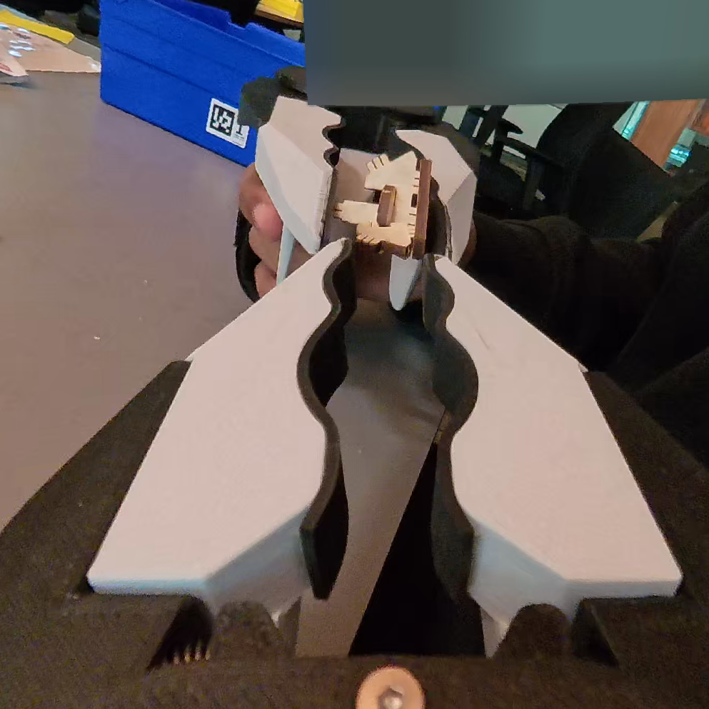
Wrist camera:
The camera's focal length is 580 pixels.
pixel (470, 360) depth (from camera): 9.7 cm
the blue bin at (175, 66) camera depth: 49.8 cm
the small wooden assembly at (386, 206) depth: 14.7 cm
distance from camera to pixel (550, 306): 33.5 cm
distant one of pixel (459, 385), pixel (370, 295): pixel (370, 295)
